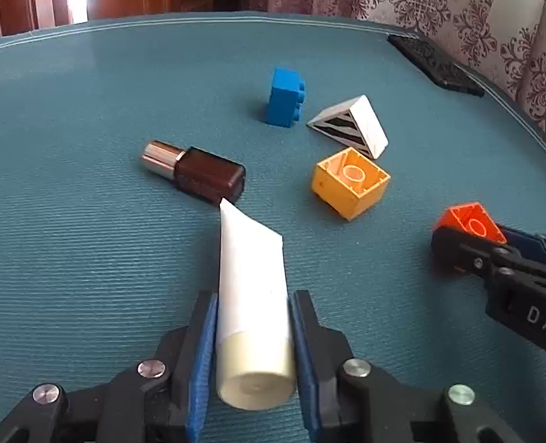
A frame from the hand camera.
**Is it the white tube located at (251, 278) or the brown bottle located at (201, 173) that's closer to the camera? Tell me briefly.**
The white tube.

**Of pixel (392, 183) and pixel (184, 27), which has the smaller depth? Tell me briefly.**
Going with pixel (392, 183).

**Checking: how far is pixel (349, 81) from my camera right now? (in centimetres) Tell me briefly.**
32.4 cm or so.

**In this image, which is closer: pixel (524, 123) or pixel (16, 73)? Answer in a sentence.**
Pixel (16, 73) is the nearer one.

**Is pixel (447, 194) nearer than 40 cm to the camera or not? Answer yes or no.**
Yes.

